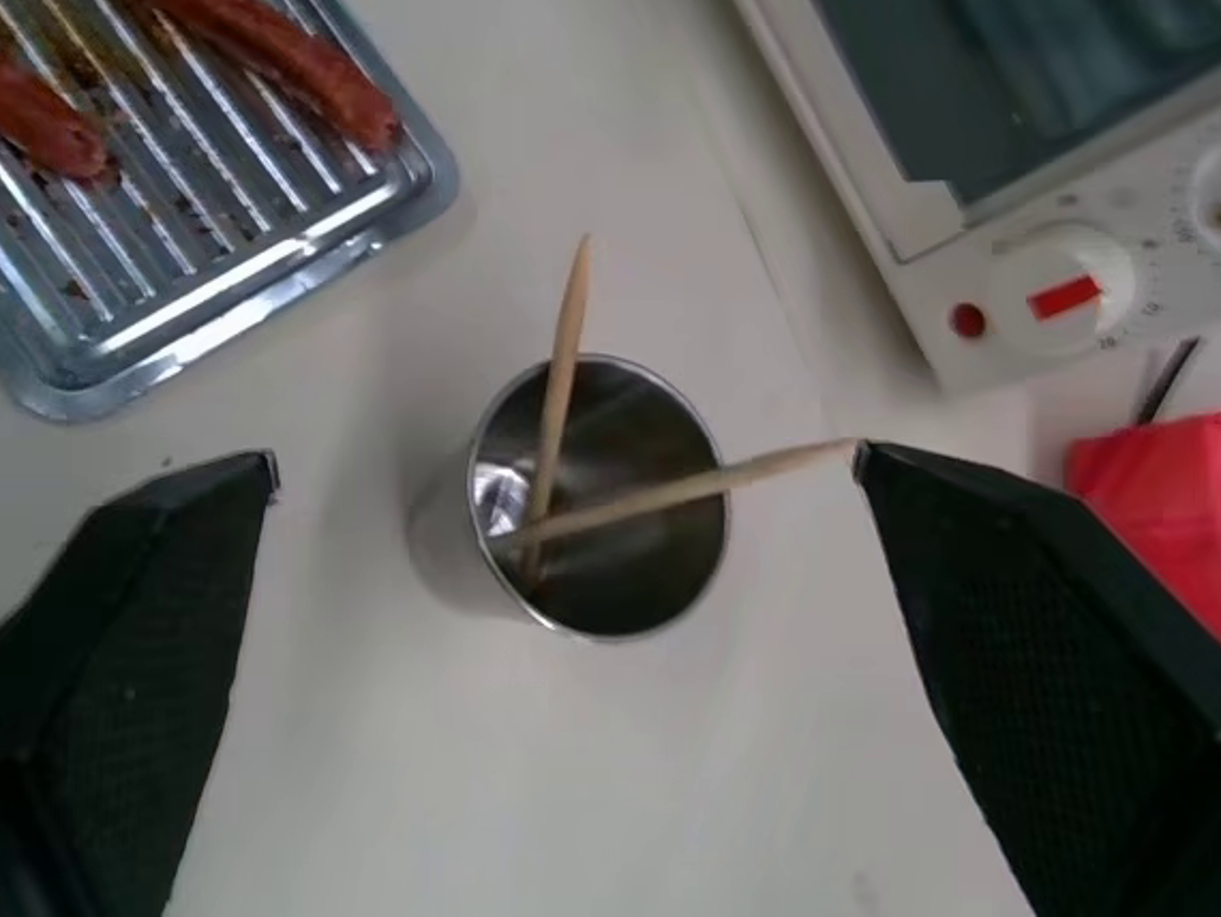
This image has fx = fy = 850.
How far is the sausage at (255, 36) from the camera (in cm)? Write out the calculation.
Real size ~ 2.0 cm
Endpoints: (240, 61), (274, 9)
Apparent size = sqrt((274 - 240)**2 + (61 - 9)**2) = 62 px
Depth = focal length * real size / apparent size = 850 * 2.0 / 62 = 27.4 cm
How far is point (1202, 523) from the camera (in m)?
0.31
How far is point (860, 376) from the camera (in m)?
0.35
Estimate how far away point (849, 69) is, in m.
0.32
